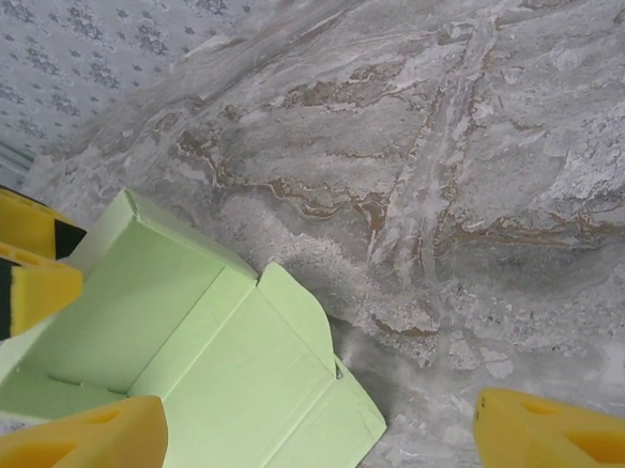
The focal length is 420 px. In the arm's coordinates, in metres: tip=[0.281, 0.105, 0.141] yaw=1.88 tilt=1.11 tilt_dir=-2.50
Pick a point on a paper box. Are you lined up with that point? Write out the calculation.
Paper box: at (228, 392)
Where the gripper would land if lowered straight down: (480, 460)
Offset right in the image ~ -0.154 m
Offset up in the image ~ 0.052 m
Image right, in the arm's axes = (cos(yaw), sin(yaw)) = (cos(1.88), sin(1.88)) = (-0.304, 0.953)
Image up, in the arm's axes = (-sin(yaw), cos(yaw)) = (-0.953, -0.304)
Move = offset right * image right + offset up * image up = -0.154 * (-0.304, 0.953) + 0.052 * (-0.953, -0.304) = (-0.003, -0.163) m
New position = tip + move = (0.281, 0.105) + (-0.003, -0.163) = (0.278, -0.058) m
Length of the move = sqrt((-0.003)**2 + (-0.163)**2) = 0.163 m
Lined up (within 0.02 m)? 0.163 >= 0.02, so no
